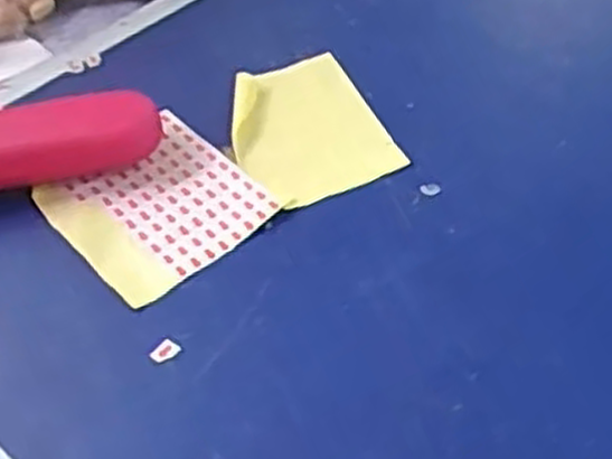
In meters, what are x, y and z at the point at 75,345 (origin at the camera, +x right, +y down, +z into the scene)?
(-0.112, 0.058, 0.468)

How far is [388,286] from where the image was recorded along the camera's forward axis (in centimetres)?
47.2

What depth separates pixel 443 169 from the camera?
521mm

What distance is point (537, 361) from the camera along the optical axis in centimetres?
43.2

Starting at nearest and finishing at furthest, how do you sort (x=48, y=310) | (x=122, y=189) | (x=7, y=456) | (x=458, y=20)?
(x=7, y=456) → (x=48, y=310) → (x=122, y=189) → (x=458, y=20)

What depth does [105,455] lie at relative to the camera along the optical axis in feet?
1.392

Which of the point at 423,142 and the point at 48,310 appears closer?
the point at 48,310

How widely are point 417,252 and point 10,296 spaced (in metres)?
0.214

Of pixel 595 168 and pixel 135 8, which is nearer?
pixel 595 168

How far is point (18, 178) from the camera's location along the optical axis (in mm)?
527

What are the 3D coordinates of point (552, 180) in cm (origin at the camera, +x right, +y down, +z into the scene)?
(14.6, -2.9, 50.4)

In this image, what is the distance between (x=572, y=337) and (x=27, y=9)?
1.514 ft

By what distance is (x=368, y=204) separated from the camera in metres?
0.512

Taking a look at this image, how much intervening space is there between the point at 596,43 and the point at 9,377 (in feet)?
1.378

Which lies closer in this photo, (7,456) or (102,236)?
(7,456)

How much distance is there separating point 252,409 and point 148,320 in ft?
0.272

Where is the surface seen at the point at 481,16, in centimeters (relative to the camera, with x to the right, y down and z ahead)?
(12.9, -15.6, 62.8)

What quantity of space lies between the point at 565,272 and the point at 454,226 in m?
0.070

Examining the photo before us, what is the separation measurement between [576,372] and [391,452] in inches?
4.05

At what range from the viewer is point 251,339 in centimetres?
45.1

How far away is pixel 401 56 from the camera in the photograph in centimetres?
60.4

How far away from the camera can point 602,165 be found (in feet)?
1.652

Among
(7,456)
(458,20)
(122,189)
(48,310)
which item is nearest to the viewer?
(7,456)
